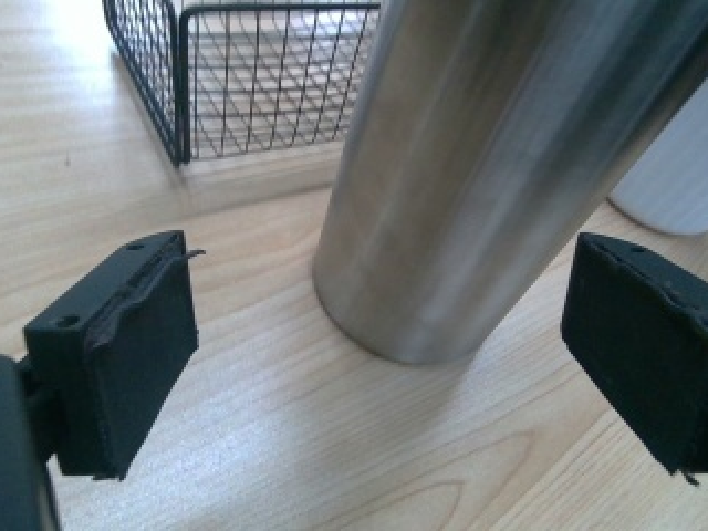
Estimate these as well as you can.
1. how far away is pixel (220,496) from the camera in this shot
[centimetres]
That's 15.3 cm.
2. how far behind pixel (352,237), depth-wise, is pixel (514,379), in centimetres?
Close to 3.6 cm.
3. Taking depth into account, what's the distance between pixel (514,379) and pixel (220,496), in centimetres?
Straight line: 12.6 cm.
